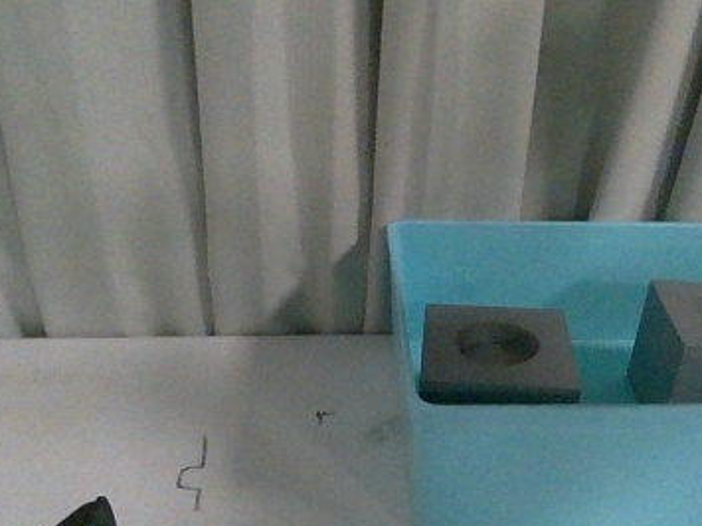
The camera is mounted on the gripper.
**Tell me how far into the scene pixel (568, 163) sits, measured from the camera.**
Pixel (568, 163) appears at a camera distance of 59.2 cm.

**Tell me how far into the scene pixel (76, 198) sits, measured from the camera.**
Pixel (76, 198) appears at a camera distance of 57.3 cm.

**Tell me how far into the scene pixel (412, 44) sits, measured from the camera.**
Pixel (412, 44) appears at a camera distance of 51.9 cm.

**Tell me how far into the scene pixel (82, 230) sits, measured from the camera.**
Pixel (82, 230) appears at a camera distance of 58.7 cm.

